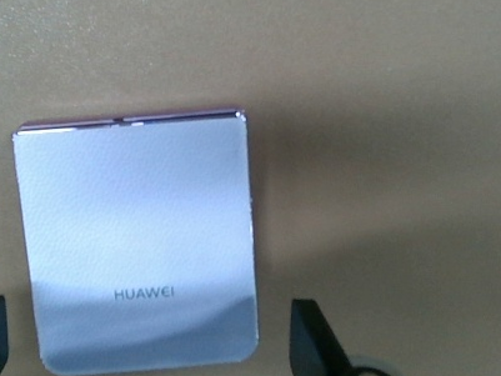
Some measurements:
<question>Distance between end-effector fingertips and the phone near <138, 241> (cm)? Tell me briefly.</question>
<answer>Straight-line range from the fingertips to the phone near <138, 241>: 2.8 cm.</answer>
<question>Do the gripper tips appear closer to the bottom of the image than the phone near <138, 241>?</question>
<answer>Yes.</answer>
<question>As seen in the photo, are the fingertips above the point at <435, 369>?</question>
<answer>Yes.</answer>
